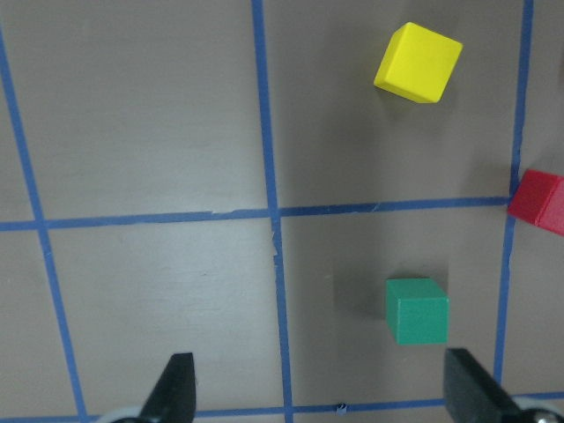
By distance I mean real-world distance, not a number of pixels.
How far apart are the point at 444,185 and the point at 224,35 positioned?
0.257m

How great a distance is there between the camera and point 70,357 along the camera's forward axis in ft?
1.498

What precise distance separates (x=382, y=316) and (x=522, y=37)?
306mm

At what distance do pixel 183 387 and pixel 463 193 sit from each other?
1.182ft

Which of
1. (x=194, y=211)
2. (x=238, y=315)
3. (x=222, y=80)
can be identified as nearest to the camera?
(x=222, y=80)

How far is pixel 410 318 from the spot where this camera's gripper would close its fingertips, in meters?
0.260

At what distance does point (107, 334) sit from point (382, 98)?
15.03 inches

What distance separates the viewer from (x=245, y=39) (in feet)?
1.229

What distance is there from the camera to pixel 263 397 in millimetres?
471

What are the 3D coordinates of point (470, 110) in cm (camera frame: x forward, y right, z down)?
(39.2, 17.8, -9.8)

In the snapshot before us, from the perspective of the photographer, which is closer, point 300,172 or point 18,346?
point 300,172

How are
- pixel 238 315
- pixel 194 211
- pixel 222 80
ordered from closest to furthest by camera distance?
pixel 222 80 → pixel 194 211 → pixel 238 315

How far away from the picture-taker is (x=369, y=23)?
0.372 metres

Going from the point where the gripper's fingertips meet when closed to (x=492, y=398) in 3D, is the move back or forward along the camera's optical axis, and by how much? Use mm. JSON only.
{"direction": "back", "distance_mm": 49}

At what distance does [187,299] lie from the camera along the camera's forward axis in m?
0.440

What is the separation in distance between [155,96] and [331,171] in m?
0.184

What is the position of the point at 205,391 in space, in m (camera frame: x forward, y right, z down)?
(0.469, -0.090, 0.205)

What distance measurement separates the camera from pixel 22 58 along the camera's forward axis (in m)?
0.378

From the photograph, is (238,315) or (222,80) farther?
(238,315)

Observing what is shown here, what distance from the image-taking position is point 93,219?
0.417 meters

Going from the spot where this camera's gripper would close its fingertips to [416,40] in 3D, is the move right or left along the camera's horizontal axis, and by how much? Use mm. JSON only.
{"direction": "right", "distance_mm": 96}

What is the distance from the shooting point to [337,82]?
385mm

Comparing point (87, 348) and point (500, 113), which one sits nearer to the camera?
point (500, 113)

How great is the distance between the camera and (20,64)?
0.379m

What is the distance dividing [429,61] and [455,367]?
0.276m

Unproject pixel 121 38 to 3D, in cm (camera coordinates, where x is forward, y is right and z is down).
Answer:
(37.4, -14.9, -16.0)

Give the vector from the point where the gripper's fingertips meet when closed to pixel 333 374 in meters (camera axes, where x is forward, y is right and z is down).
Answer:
(0.303, 0.043, 0.125)
